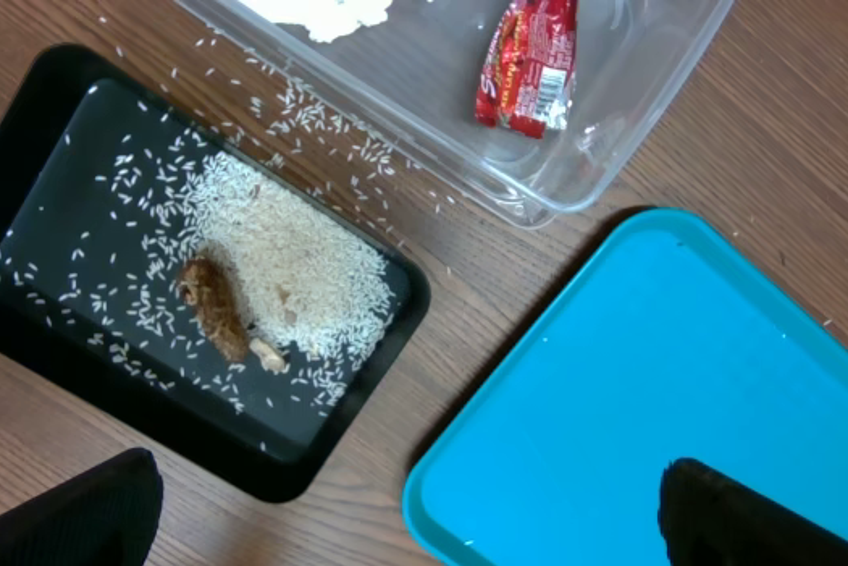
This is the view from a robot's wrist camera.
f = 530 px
Getting the TCP in line with the red wrapper at (528,67) takes 70 mm to the right and 56 mm up.
With respect to the gripper tips, the lateral displacement of the teal tray at (672,364) is 190 mm to the right.
The camera is separated from the red wrapper at (528,67) by 321 mm.
The black tray at (33,201) is located 362 mm from the end effector's fingertips.
